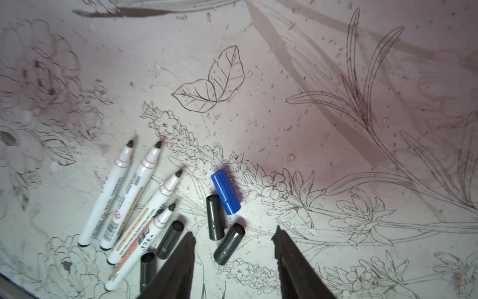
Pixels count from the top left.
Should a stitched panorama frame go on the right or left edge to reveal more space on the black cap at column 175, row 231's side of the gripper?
left
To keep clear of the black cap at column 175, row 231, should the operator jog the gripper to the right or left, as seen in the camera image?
right
